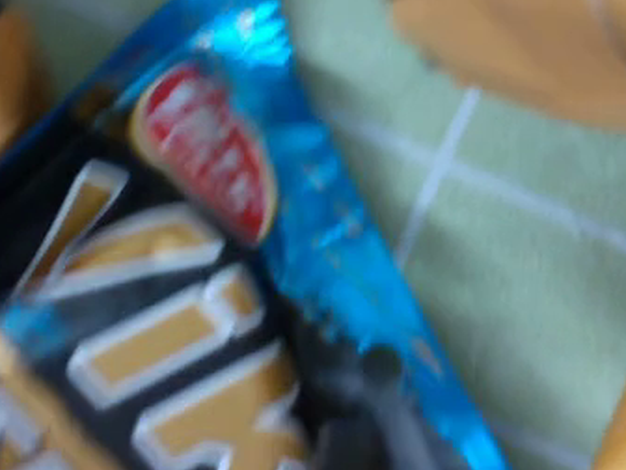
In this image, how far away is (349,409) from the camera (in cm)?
19.3

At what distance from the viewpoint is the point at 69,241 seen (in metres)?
0.182

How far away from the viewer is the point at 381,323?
0.644 feet

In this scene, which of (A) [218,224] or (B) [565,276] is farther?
(B) [565,276]

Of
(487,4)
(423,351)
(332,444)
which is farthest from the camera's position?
(423,351)

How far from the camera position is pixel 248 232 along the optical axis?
7.53 inches

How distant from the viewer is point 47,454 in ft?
0.547

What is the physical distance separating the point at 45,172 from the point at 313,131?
48mm

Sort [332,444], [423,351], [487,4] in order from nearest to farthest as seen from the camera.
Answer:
[332,444]
[487,4]
[423,351]

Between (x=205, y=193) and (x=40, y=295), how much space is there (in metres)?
0.033

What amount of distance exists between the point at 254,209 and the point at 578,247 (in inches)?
2.44

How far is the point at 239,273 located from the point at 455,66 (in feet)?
0.162

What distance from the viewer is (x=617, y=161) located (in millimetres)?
211

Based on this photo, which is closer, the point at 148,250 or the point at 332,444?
the point at 332,444

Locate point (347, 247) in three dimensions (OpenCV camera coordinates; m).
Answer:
(0.006, 0.002, 0.199)

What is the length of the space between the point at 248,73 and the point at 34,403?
7.1 cm

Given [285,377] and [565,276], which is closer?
[285,377]

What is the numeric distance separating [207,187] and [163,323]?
26 mm

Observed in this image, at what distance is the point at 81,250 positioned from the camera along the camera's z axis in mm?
181

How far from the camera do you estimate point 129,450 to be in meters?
0.170

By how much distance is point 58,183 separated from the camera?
0.188 meters

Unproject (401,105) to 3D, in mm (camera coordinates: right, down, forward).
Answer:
(17, -24, 211)

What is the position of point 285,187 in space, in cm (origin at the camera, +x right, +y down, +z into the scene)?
(-0.5, -0.8, 19.9)
